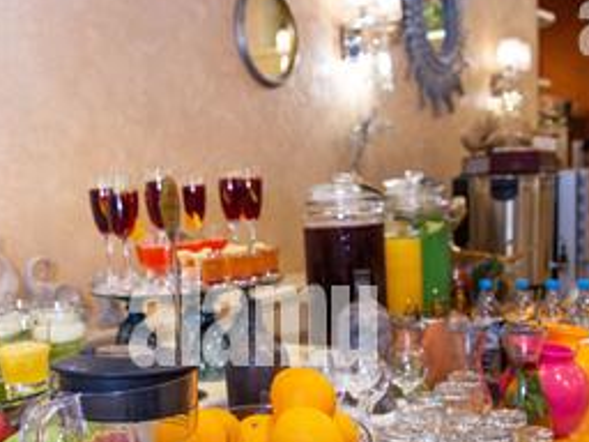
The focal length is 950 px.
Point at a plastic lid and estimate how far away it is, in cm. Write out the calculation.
Position in the image: (127, 387)
Edges: (58, 378), (196, 399)
Span in the image = √((196 - 58)² + (399 - 378)²) = 140 px
Physical span ≈ 12.3 cm
Distance from the camera = focal length · physical span / span in the image = 950 · 12.3 / 140 = 83.5 cm
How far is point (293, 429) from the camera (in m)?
1.032
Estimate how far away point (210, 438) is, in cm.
107.0
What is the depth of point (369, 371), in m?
1.528
